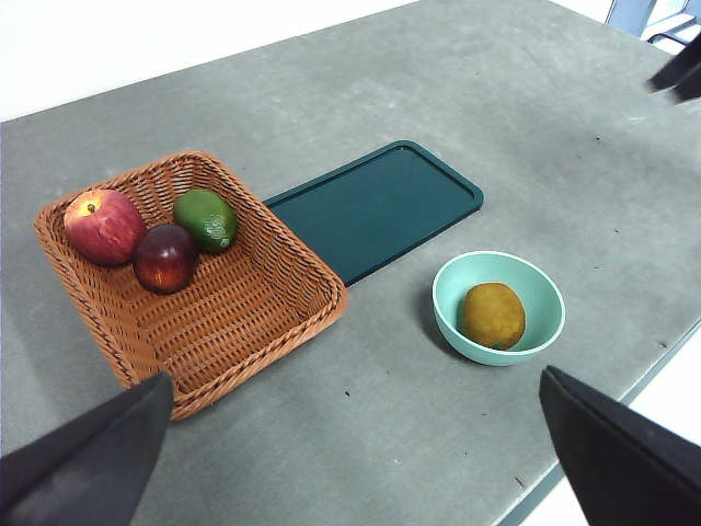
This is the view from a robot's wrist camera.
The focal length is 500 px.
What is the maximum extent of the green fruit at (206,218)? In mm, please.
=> 74 mm
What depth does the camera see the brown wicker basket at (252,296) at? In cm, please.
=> 50.8 cm
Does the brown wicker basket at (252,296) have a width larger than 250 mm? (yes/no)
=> no
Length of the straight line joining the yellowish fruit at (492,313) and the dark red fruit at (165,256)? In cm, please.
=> 31.0 cm
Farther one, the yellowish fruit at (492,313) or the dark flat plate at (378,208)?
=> the dark flat plate
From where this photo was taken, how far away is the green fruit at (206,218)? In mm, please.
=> 506 mm
